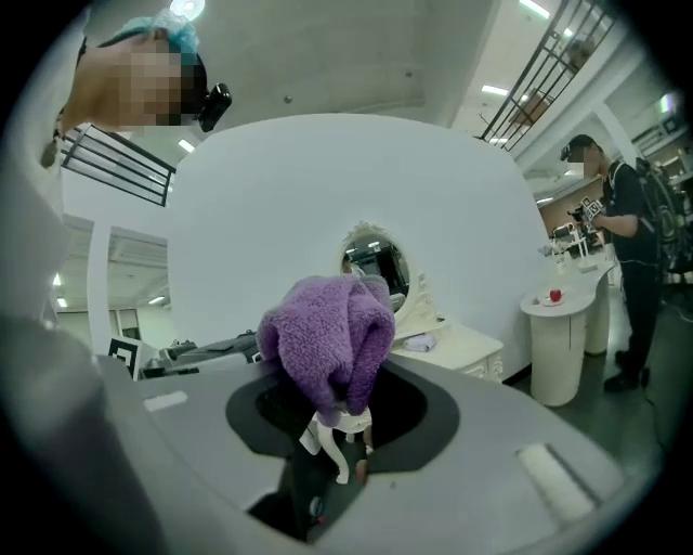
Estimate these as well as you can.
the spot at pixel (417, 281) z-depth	102.9 centimetres.
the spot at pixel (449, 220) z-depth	104.4 centimetres.
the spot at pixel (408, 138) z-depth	114.9 centimetres.
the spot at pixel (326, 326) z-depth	7.3 centimetres.
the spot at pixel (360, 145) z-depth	118.8 centimetres.
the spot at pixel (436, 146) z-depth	111.3 centimetres.
